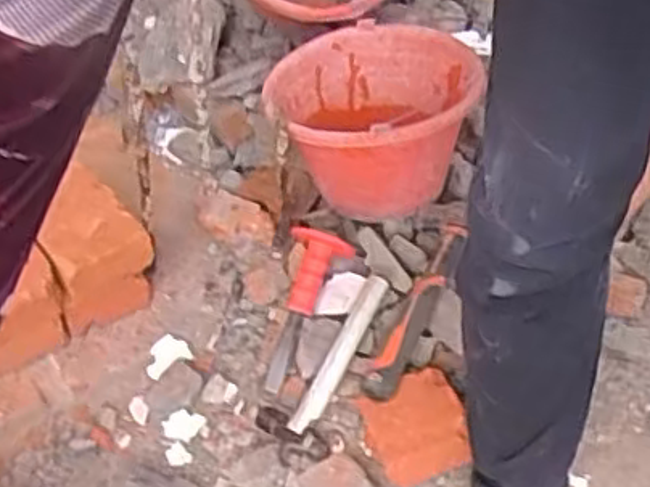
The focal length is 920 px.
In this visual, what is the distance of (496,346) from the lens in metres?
0.731

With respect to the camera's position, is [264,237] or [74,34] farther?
[264,237]

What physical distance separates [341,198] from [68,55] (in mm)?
799

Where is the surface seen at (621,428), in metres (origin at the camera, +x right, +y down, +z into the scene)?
(0.332, 0.207, 1.028)

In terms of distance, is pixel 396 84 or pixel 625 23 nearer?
pixel 625 23

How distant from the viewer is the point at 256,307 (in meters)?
1.101

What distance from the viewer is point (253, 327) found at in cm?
108.8

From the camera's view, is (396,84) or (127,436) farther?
(396,84)

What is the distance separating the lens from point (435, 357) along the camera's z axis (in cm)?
105.0

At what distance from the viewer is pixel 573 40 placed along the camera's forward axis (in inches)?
22.66

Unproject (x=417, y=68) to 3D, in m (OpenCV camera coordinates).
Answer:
(0.119, -0.225, 1.183)

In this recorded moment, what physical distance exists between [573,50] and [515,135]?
0.217 ft

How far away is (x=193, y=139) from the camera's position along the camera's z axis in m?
1.319

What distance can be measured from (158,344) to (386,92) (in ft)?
1.445

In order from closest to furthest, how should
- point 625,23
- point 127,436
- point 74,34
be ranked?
1. point 74,34
2. point 625,23
3. point 127,436

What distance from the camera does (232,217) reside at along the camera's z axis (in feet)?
3.765

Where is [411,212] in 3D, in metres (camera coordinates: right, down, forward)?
(0.106, -0.037, 1.129)

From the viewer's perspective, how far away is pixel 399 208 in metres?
1.118

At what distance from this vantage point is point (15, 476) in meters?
0.981

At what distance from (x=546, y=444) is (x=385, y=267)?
334 millimetres

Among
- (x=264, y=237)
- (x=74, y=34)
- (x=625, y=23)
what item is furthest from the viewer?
(x=264, y=237)

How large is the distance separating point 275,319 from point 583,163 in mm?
563

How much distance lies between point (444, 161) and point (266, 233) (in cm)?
23.8
